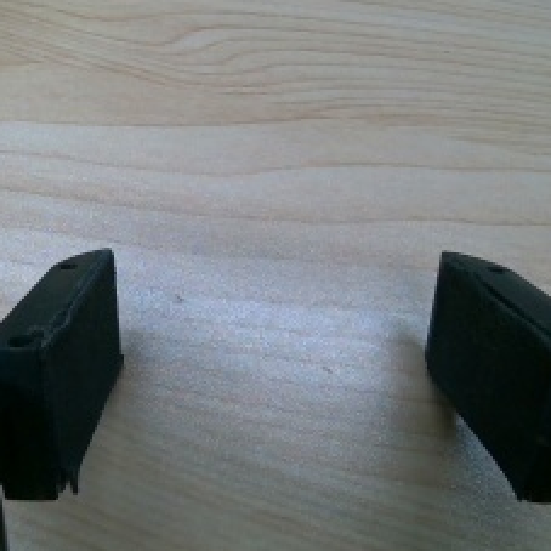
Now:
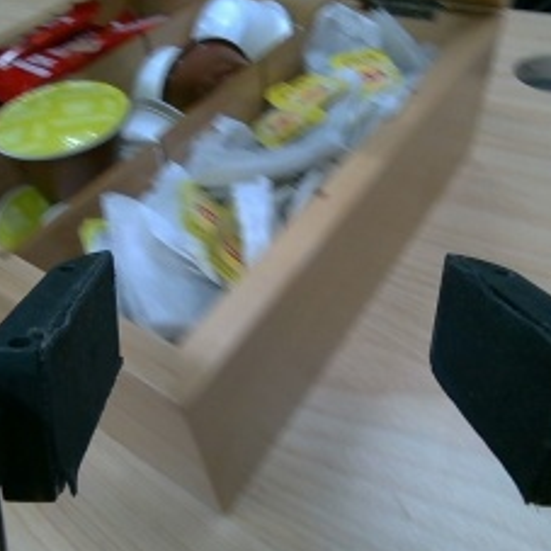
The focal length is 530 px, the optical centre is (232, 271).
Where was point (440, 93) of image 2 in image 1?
out of view
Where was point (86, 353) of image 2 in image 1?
on the gripper
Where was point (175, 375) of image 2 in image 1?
out of view
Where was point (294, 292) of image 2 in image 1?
out of view
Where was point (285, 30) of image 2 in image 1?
out of view
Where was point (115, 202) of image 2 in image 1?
out of view
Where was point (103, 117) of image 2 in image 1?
out of view
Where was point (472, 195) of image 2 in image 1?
out of view
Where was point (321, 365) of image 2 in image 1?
out of view
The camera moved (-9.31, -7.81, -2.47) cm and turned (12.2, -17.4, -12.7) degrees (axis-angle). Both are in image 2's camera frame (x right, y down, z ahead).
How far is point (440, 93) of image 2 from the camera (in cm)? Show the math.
Same point in image 1: out of view, so can't triangulate
Estimated depth ≈ 19.8 cm
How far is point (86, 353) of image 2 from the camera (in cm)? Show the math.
Same point in image 1: it moves with the camera, so can't triangulate
Estimated depth ≈ 8.2 cm
